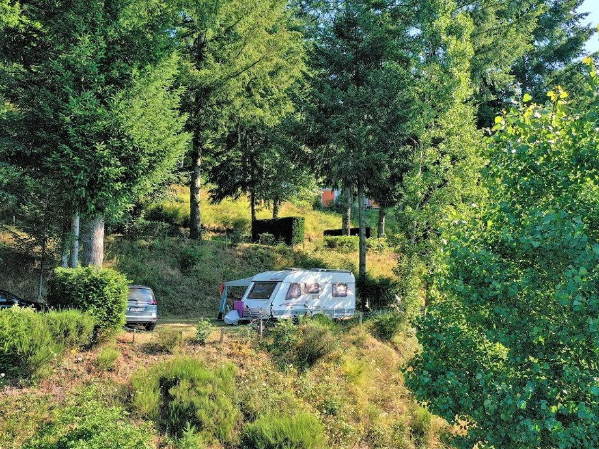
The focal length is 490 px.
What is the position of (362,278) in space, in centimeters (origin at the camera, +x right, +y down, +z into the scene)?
(269, 228, 2089)

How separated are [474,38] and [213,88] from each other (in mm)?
12622

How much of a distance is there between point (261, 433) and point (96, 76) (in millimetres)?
10091

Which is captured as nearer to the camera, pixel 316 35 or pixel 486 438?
pixel 486 438

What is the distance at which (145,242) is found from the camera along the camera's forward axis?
24079mm

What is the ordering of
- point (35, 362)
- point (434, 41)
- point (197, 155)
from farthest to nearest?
point (197, 155)
point (434, 41)
point (35, 362)

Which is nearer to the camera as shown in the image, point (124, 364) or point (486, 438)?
point (486, 438)

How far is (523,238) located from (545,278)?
3.08 ft

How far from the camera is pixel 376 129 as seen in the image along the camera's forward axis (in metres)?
21.1

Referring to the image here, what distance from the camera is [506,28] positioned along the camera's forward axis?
24.1 meters

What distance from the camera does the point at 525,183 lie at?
7.30 m

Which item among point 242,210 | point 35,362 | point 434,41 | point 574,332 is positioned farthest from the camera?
point 242,210

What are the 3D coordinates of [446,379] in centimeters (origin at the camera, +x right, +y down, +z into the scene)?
(244, 257, 817)

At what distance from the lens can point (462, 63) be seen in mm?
19088

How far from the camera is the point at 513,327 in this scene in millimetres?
7474

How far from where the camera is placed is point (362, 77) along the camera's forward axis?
21.7 meters

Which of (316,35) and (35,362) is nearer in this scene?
(35,362)

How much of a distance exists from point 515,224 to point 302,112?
16.2 m

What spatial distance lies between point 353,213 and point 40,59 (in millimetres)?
36451

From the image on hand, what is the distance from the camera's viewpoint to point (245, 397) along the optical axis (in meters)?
11.7

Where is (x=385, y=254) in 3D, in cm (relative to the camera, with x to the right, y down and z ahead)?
(484, 168, 2793)

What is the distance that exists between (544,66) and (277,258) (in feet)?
67.6

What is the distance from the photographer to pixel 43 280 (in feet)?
66.5
